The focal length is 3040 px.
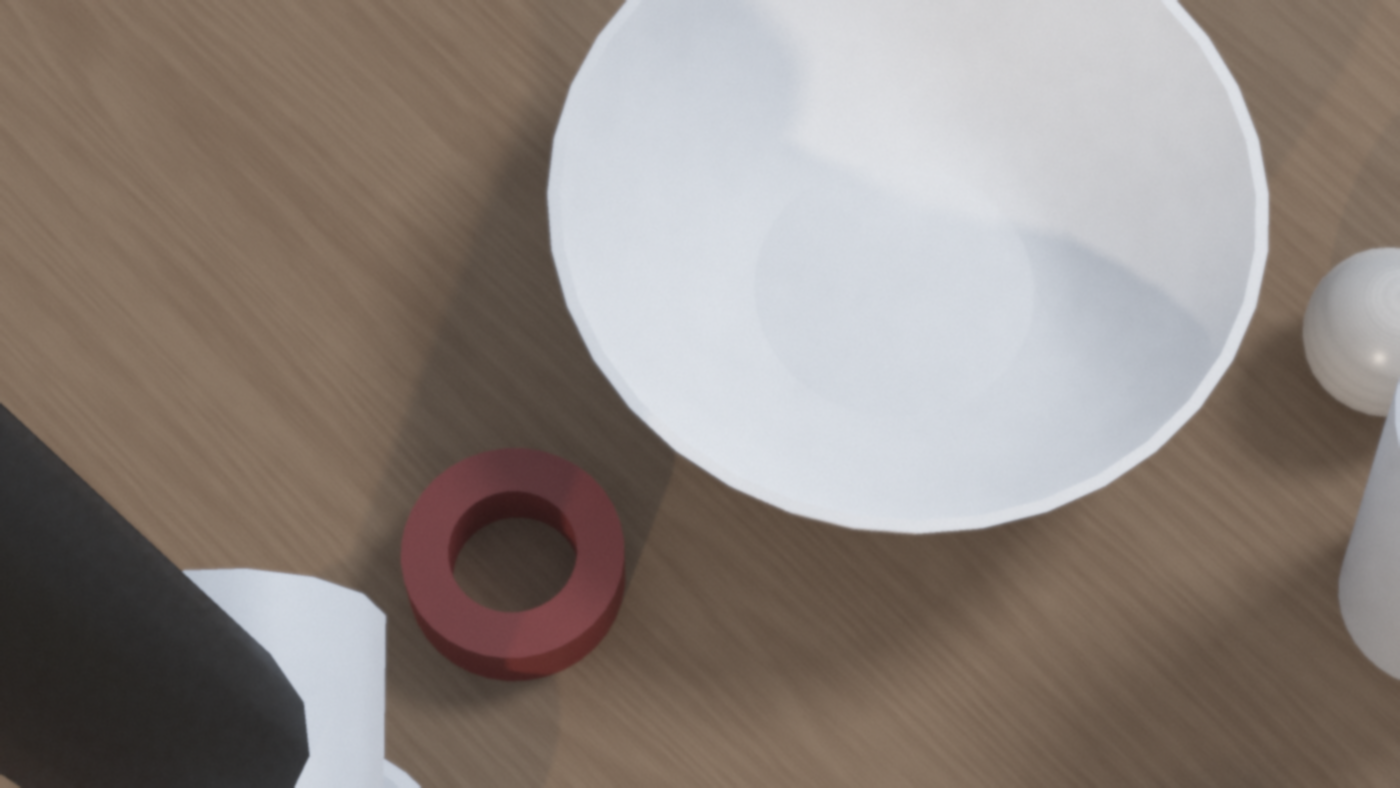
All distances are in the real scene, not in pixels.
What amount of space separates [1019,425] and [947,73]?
100mm

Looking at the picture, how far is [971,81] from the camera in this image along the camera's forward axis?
0.806 meters

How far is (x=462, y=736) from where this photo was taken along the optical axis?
75.1 centimetres

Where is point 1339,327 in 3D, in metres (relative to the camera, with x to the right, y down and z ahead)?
(0.159, -0.017, 0.757)

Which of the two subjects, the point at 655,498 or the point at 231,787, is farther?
the point at 655,498

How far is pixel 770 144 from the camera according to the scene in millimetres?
806

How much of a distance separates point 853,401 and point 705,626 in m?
0.071

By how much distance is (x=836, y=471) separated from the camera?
0.763m

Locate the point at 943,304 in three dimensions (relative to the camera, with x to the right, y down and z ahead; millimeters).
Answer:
(64, -23, 793)

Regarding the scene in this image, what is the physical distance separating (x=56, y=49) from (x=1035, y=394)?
28.1 cm

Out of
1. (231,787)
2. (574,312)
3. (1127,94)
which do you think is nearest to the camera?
(231,787)

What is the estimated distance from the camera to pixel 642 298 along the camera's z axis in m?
0.772

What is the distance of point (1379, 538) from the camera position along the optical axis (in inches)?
27.59

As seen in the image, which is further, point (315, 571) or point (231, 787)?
point (315, 571)

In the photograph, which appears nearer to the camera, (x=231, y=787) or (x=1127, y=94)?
(x=231, y=787)

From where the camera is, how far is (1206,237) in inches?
30.08

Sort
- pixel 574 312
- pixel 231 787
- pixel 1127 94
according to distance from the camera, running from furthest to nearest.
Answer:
pixel 1127 94 > pixel 574 312 > pixel 231 787

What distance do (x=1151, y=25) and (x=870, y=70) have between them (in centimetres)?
7.8

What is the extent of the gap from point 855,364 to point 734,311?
0.113 ft

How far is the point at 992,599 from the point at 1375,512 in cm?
10.8

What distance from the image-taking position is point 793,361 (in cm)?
78.6

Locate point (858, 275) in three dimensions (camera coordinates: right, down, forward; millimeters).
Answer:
(42, -31, 796)

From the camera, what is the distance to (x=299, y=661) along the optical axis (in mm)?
587
